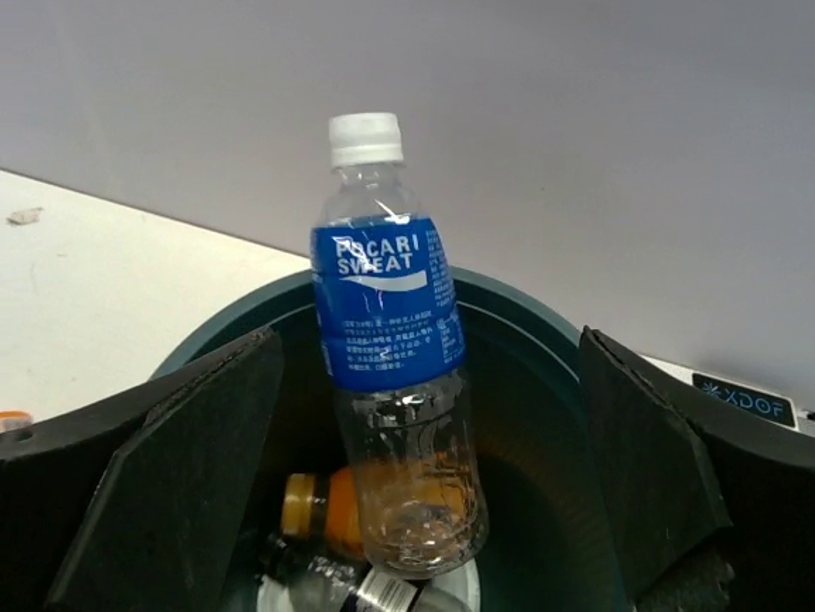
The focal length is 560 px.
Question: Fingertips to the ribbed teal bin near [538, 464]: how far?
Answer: Around 19.5 cm to the ribbed teal bin near [538, 464].

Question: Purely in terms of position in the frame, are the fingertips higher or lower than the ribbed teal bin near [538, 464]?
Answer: In the frame, the fingertips appear higher than the ribbed teal bin near [538, 464].

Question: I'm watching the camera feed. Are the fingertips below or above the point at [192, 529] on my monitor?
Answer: The fingertips appear above the point at [192, 529] in the picture.

